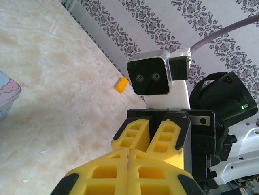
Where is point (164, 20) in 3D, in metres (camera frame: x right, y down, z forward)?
(0.143, -0.295, 0.602)

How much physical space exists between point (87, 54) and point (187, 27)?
37.9 centimetres

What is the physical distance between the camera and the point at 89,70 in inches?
20.83

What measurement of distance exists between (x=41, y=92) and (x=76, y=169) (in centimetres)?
34.2

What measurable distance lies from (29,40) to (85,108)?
9.41 inches

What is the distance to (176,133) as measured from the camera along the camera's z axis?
130mm

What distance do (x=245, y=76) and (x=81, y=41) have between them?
60.9 cm

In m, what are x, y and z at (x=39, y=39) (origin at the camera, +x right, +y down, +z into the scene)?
(-0.251, -0.169, 0.451)

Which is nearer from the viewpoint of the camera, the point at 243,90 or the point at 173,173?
the point at 173,173

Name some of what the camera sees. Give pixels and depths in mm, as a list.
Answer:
- orange block [120,85]: 581 mm

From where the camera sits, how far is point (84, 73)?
0.502 meters

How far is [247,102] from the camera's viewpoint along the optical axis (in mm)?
195

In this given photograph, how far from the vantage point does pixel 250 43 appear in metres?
0.522

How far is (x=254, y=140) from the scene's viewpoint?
258 mm

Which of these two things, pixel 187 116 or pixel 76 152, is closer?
pixel 187 116

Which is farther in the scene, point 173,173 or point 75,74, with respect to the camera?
point 75,74

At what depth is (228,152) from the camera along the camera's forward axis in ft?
0.862

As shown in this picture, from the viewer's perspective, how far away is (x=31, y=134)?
0.960ft
